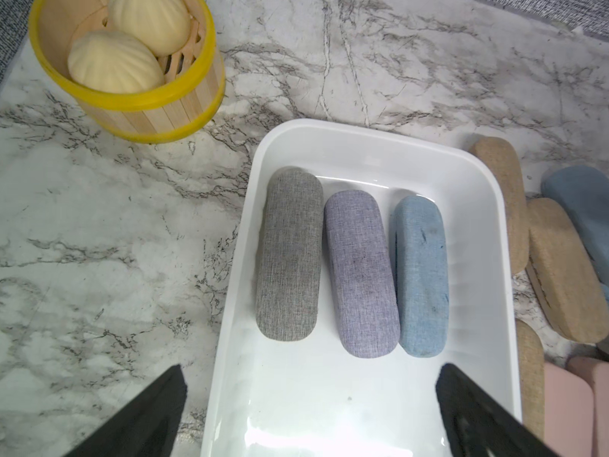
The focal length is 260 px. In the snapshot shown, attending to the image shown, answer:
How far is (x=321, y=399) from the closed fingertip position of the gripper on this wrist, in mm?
188

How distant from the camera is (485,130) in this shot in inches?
13.87

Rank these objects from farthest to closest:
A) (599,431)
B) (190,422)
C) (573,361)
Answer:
(573,361)
(599,431)
(190,422)

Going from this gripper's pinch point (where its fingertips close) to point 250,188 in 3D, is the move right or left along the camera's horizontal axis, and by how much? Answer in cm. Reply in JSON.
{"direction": "left", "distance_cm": 4.6}

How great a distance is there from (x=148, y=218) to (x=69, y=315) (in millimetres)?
109

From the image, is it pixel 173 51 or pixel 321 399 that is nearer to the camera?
pixel 321 399

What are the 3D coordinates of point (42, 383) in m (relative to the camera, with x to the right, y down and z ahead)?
(-0.234, 0.129, 0.225)

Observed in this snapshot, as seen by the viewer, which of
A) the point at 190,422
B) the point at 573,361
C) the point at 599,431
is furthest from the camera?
the point at 573,361

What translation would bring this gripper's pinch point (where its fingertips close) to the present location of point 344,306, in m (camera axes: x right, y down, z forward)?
(0.038, 0.017, 0.144)

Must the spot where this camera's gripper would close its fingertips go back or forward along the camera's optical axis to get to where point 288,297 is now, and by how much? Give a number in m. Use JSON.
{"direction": "forward", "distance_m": 0.138}

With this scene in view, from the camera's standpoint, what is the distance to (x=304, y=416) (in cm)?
24.4

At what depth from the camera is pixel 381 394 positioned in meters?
0.257

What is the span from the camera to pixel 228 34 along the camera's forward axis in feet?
1.078

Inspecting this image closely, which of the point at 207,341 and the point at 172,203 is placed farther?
the point at 172,203

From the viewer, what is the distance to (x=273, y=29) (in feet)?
1.115

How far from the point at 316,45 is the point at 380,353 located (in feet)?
1.172

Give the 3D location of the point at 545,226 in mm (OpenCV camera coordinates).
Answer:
(278, -2, 294)

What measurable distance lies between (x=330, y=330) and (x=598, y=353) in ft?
1.101

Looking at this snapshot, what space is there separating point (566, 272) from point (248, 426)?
14.67 inches

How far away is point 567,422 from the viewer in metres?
0.250

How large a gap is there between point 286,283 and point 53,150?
0.920ft

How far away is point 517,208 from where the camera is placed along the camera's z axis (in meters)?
0.288

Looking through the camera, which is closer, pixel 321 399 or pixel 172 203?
pixel 321 399

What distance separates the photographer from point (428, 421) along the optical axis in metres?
0.257

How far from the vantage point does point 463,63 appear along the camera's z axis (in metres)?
0.373

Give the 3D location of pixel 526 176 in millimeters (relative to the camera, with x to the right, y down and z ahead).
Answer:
(302, -66, 347)

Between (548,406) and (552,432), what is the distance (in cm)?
2.2
